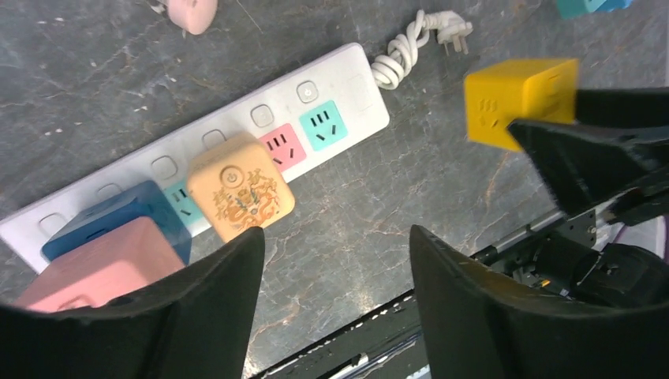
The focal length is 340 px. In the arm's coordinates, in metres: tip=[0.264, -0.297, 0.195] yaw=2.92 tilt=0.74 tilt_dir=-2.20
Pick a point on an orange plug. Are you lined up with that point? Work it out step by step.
Orange plug: pixel (241, 185)
Going straight down, the gripper lands at: (289, 190)
Gap right in the image: about -0.031 m
Gap up in the image: about 0.005 m
Image right, in the arm's axes = (cos(yaw), sin(yaw)) = (cos(2.92), sin(2.92)) = (-0.976, 0.220)
Image up, in the arm's axes = (-sin(yaw), cos(yaw)) = (-0.220, -0.976)
Move = gap right * image right + gap up * image up = -0.031 * (-0.976, 0.220) + 0.005 * (-0.220, -0.976) = (0.029, -0.012) m
Goal = tip + move = (0.264, -0.297) + (0.029, -0.012) = (0.293, -0.309) m
Distance to move = sqrt(0.029^2 + (-0.012)^2) = 0.031 m
Lined up (within 0.02 m)? 0.031 >= 0.02, so no
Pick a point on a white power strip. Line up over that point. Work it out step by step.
White power strip: pixel (347, 87)
Going straight down, the gripper lands at: (289, 190)
Gap right in the image: about 0.064 m
Gap up in the image: about 0.074 m
Image right, in the arm's axes = (cos(yaw), sin(yaw)) = (cos(2.92), sin(2.92)) = (-0.976, 0.220)
Image up, in the arm's axes = (-sin(yaw), cos(yaw)) = (-0.220, -0.976)
Move = gap right * image right + gap up * image up = 0.064 * (-0.976, 0.220) + 0.074 * (-0.220, -0.976) = (-0.079, -0.058) m
Goal = tip + move = (0.264, -0.297) + (-0.079, -0.058) = (0.185, -0.355) m
Distance to move = sqrt((-0.079)^2 + (-0.058)^2) = 0.098 m
Lined up already (within 0.02 m)? 0.098 >= 0.02, so no
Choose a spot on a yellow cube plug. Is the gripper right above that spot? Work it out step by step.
Yellow cube plug: pixel (517, 99)
Going straight down, the gripper lands at: (289, 190)
Gap right in the image: about 0.165 m
Gap up in the image: about 0.062 m
Image right, in the arm's axes = (cos(yaw), sin(yaw)) = (cos(2.92), sin(2.92)) = (-0.976, 0.220)
Image up, in the arm's axes = (-sin(yaw), cos(yaw)) = (-0.220, -0.976)
Move = gap right * image right + gap up * image up = 0.165 * (-0.976, 0.220) + 0.062 * (-0.220, -0.976) = (-0.175, -0.024) m
Goal = tip + move = (0.264, -0.297) + (-0.175, -0.024) = (0.089, -0.321) m
Distance to move = sqrt((-0.175)^2 + (-0.024)^2) = 0.177 m
Lined up (within 0.02 m)? 0.177 >= 0.02, so no
